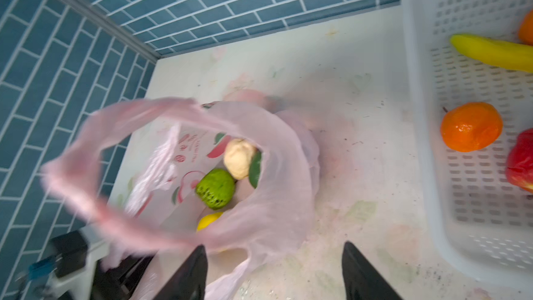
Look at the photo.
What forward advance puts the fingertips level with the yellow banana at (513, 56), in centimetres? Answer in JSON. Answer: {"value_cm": 21.8}
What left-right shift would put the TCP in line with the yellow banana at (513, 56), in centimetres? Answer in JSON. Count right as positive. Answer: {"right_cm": 31.8}
